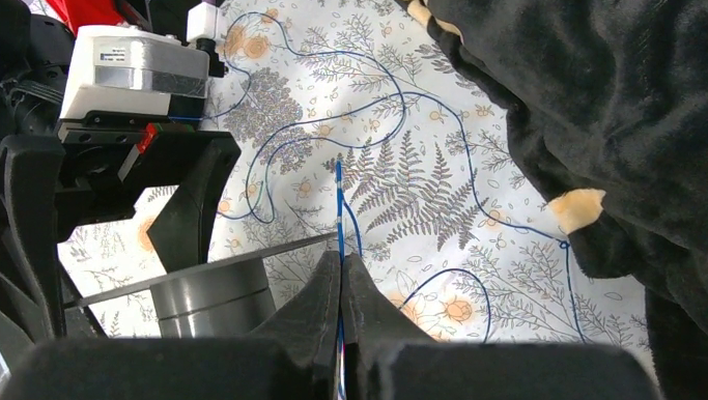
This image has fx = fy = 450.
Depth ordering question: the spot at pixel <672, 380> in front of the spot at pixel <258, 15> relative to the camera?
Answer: Yep.
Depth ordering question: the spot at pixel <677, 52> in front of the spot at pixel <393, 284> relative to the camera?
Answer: Yep.
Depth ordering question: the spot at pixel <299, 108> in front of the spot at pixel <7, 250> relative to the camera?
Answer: Nope.
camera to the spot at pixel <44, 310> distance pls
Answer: 8.6 inches.
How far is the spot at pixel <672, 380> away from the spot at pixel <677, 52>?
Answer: 8.5 inches.
